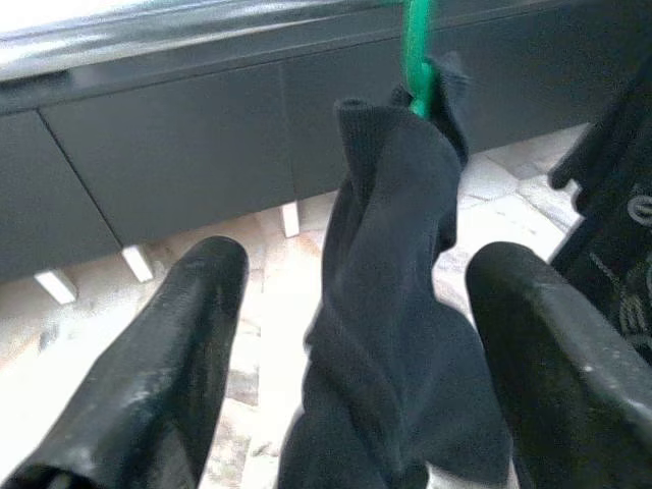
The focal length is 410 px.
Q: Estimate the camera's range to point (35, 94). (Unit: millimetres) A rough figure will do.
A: 563 millimetres
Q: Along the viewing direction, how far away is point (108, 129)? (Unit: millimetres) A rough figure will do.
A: 635 millimetres
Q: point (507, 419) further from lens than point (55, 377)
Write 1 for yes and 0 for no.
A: 0
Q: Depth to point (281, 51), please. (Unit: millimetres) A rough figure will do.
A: 628 millimetres
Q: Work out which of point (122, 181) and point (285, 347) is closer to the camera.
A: Point (122, 181)
